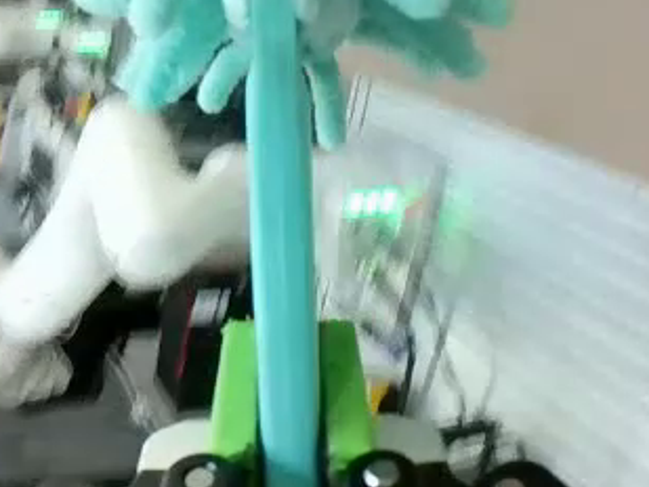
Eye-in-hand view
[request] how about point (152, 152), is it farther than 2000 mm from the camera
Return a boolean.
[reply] false
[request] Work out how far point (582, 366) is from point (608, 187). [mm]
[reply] approximately 184 mm
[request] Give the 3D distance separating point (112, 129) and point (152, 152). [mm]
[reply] approximately 66 mm
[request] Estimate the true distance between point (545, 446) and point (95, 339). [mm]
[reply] approximately 2208 mm
